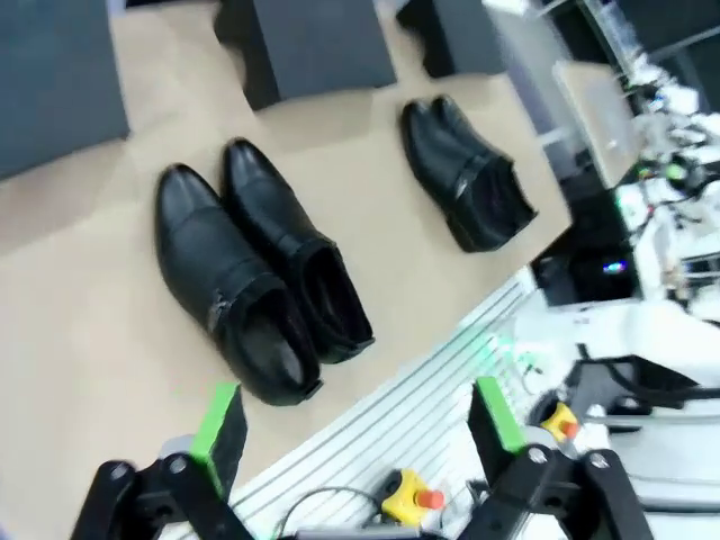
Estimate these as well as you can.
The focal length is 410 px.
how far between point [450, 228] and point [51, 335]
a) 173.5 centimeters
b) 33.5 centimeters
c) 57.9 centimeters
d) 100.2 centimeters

c) 57.9 centimeters

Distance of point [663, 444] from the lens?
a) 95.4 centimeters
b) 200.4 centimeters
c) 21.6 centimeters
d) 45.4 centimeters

b) 200.4 centimeters

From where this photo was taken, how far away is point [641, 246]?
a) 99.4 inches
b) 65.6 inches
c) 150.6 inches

b) 65.6 inches

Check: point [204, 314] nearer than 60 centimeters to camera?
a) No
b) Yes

b) Yes

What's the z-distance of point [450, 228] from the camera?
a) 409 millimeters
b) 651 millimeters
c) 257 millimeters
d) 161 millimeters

b) 651 millimeters

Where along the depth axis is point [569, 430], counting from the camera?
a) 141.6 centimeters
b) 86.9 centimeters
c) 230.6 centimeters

b) 86.9 centimeters

